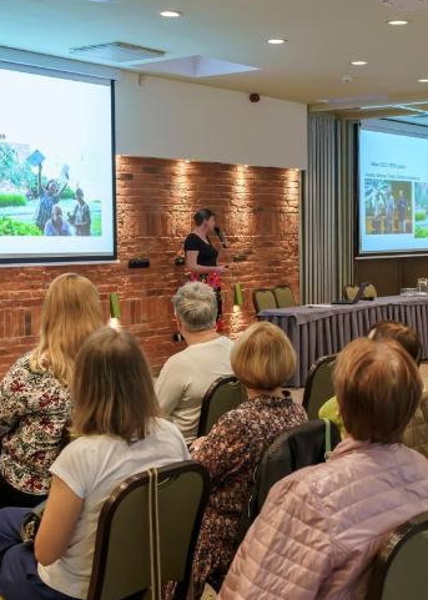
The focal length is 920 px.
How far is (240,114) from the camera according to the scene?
1066cm

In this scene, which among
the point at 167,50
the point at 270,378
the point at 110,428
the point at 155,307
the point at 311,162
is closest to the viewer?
the point at 110,428

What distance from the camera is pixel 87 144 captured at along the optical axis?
874 cm

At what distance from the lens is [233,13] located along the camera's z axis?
22.1 ft

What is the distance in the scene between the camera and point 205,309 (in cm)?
395

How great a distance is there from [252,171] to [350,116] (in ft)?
7.21

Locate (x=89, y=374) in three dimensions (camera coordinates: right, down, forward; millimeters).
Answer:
(-321, 192, 2345)

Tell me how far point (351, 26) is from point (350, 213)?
5766 millimetres

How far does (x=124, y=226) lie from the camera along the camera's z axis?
9298mm

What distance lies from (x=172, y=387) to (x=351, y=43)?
5.06 m

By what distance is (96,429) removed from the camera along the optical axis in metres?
2.34

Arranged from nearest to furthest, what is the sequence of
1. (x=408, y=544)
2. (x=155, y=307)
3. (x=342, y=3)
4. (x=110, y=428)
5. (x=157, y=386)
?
1. (x=408, y=544)
2. (x=110, y=428)
3. (x=157, y=386)
4. (x=342, y=3)
5. (x=155, y=307)

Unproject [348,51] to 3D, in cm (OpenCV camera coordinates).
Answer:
(121, -223, 824)

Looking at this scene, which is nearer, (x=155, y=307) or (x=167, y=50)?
(x=167, y=50)

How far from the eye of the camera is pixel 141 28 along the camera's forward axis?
724 cm

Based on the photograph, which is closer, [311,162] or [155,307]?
[155,307]

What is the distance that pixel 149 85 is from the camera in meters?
9.41

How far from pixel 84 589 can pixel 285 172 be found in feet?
31.8

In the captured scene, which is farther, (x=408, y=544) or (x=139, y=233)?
(x=139, y=233)

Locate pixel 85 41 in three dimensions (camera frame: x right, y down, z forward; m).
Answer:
(-1.09, -2.20, 7.74)

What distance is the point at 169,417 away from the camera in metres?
3.81

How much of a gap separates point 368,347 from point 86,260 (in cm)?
705

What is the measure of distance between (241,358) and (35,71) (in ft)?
19.8
